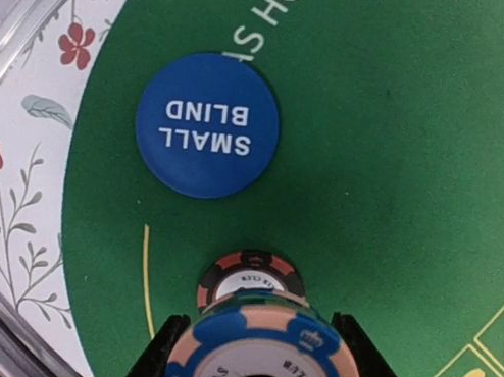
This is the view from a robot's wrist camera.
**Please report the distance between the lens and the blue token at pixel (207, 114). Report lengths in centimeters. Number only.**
11.3

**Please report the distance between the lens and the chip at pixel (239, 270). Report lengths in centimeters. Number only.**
11.7

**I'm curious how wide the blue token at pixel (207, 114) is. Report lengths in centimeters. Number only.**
4.8

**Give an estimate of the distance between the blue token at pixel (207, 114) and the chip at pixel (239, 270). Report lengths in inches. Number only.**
2.2

